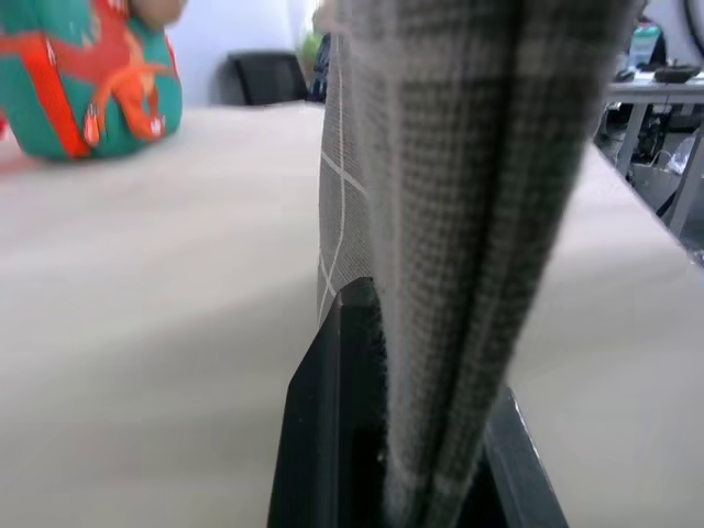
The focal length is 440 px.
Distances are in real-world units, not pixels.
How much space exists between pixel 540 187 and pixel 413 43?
0.02 m

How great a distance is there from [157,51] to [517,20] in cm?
53.1

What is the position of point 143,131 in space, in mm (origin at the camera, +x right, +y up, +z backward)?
(-212, 137, -439)

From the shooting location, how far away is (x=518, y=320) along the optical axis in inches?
2.15

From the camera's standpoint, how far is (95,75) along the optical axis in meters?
0.39

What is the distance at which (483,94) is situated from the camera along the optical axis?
0.05 metres

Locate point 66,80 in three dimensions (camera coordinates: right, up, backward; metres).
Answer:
(-0.252, 0.164, -0.378)

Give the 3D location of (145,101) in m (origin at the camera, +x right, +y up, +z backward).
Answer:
(-0.211, 0.169, -0.441)

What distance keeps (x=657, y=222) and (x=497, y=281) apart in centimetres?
29.6

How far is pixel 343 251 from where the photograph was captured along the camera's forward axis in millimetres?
100

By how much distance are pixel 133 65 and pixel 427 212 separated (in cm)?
48.1

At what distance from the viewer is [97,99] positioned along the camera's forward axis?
39.4 centimetres

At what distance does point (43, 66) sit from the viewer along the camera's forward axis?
1.197 feet

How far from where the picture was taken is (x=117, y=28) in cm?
41.3

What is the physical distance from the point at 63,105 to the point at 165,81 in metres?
0.13

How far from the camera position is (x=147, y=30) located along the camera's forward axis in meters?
0.46

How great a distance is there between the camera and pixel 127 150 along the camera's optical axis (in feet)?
1.44

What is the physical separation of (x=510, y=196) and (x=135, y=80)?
0.48 meters
